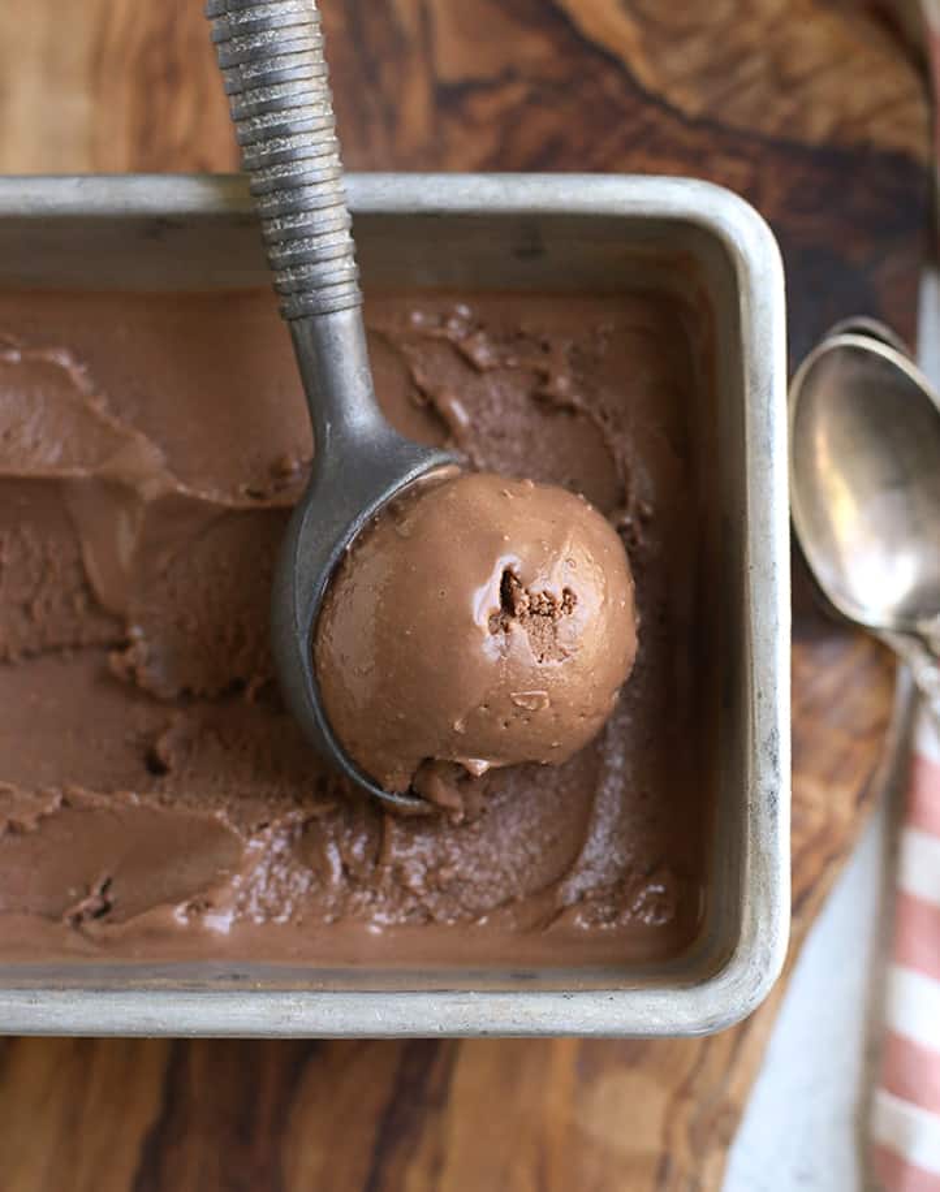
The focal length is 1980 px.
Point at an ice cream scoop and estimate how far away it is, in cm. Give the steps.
Pixel: (475, 631)
Edges: (337, 735), (611, 527)
Apparent span = sqrt((611 - 337)**2 + (735 - 527)**2) = 344 px
Real span ~ 4.9 cm
Distance from the camera = focal length * real span / apparent span = 1980 * 4.9 / 344 = 28.2 cm
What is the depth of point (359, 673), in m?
0.28
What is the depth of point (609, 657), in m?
0.29
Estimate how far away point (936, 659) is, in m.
0.32
